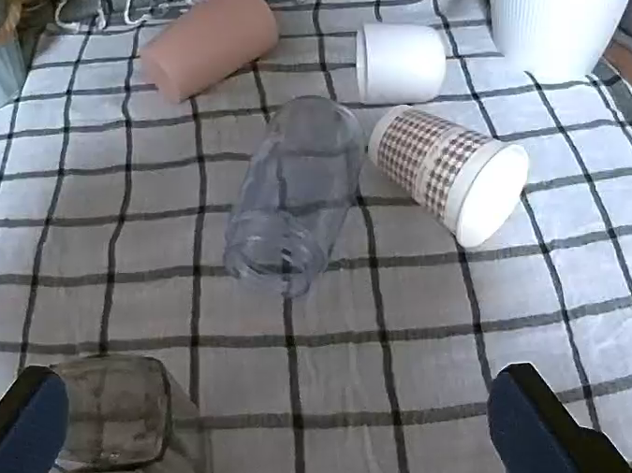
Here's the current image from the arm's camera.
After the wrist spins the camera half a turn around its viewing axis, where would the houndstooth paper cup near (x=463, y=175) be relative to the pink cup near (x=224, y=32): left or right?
left
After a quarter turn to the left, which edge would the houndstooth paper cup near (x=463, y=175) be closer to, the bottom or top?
top
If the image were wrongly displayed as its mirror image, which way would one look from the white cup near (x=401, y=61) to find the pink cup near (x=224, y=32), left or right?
right
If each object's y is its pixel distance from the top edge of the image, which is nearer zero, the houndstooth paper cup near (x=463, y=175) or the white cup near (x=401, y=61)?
the white cup
